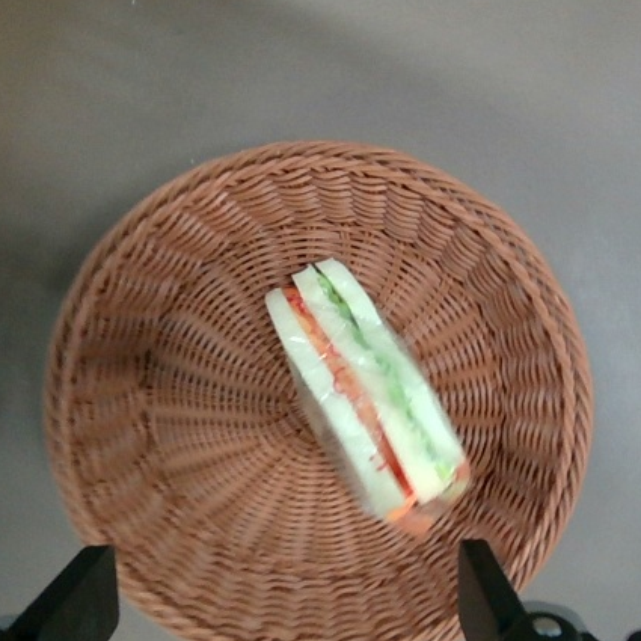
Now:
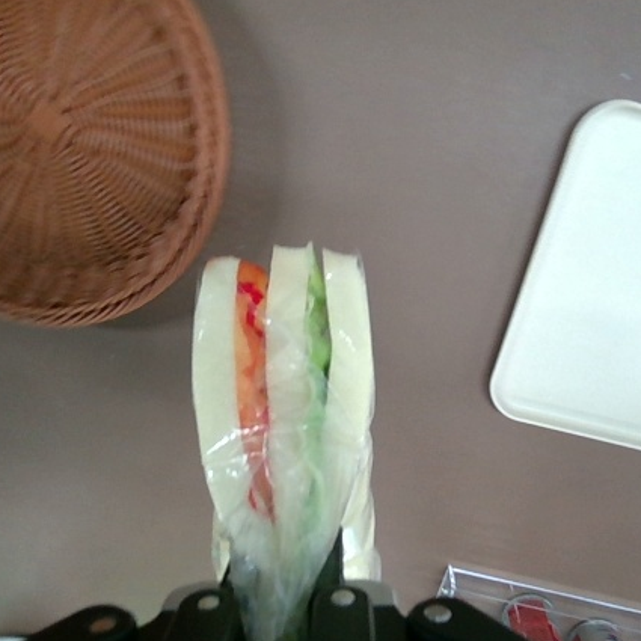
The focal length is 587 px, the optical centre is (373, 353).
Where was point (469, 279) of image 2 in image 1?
out of view
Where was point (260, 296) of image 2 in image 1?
moved
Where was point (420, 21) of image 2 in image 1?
out of view
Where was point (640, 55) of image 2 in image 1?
out of view
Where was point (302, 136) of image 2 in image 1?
[612, 469]
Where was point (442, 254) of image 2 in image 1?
out of view
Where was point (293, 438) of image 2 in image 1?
moved
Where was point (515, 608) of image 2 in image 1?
out of view
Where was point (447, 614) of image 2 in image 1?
on the gripper
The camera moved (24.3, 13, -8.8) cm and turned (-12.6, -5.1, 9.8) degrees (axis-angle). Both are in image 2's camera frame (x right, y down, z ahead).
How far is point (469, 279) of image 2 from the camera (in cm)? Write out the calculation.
Same point in image 1: out of view, so can't triangulate
Estimated depth ≈ 48.3 cm
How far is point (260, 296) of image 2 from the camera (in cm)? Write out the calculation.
Same point in image 1: it moved, so can't triangulate
Estimated depth ≈ 14.7 cm
